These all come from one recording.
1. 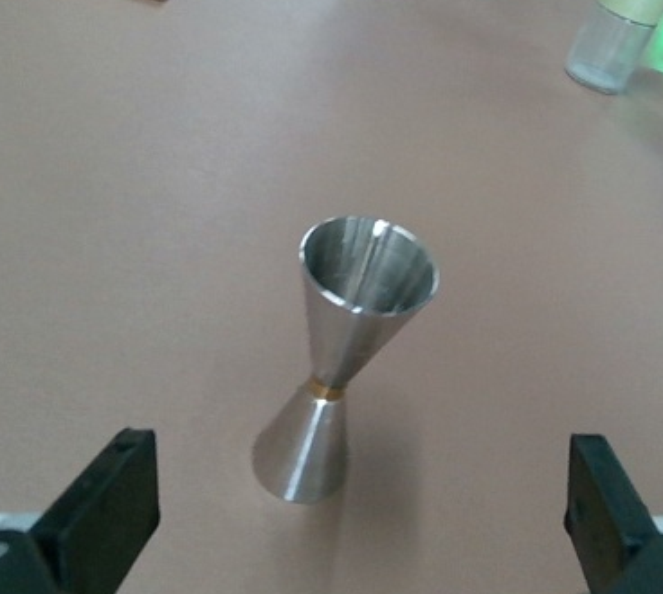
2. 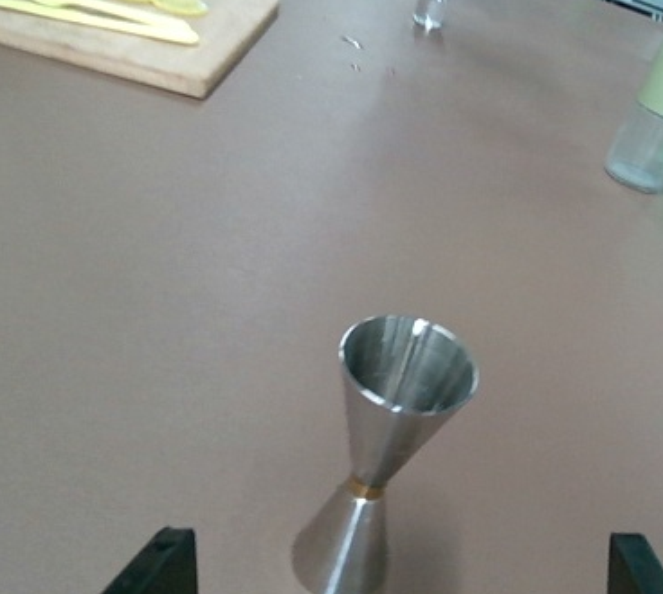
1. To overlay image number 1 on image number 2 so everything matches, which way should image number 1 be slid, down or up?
down
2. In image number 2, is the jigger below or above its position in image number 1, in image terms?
below
